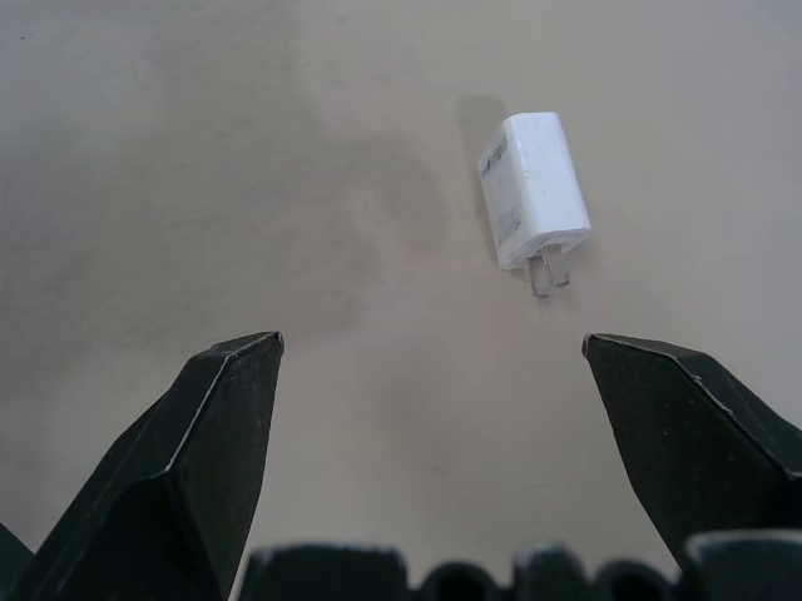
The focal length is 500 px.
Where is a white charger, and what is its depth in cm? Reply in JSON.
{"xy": [535, 189], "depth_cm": 16.4}
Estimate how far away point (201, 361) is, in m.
0.075
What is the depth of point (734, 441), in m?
0.063
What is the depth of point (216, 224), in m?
0.180
